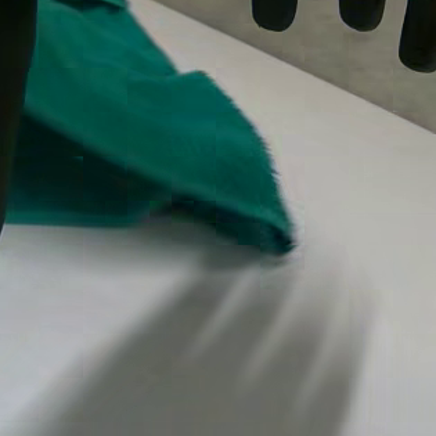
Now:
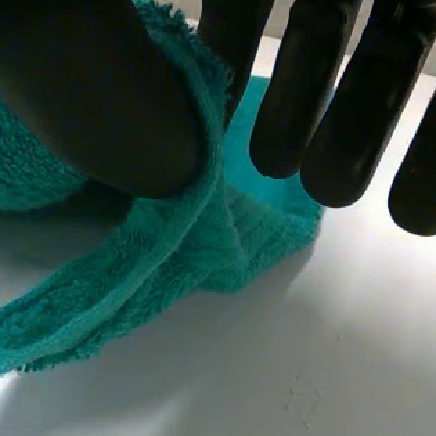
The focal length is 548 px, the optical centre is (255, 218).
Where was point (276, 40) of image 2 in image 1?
[237, 40]
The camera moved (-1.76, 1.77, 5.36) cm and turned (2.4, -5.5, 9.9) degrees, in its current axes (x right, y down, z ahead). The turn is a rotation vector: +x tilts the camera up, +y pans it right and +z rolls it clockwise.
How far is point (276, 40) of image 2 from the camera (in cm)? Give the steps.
In image 1: (237, 40)
Lens distortion: small
Corrected for the turn = (237, 40) rotated by (-2.4, 5.5, -9.9) degrees = (261, 66)
Parallax in y = 66 − 40 = 26 px
Pixels from centre = 66 − 218 = -152 px
Depth = (focal length × move down − pixels from centre × move ahead) / parallax = (548 × 1.77 − (-152) × 5.36) / 26 = (969.96 − (-814.72)) / 26 = 1784.68 / 26 = 68.6 cm
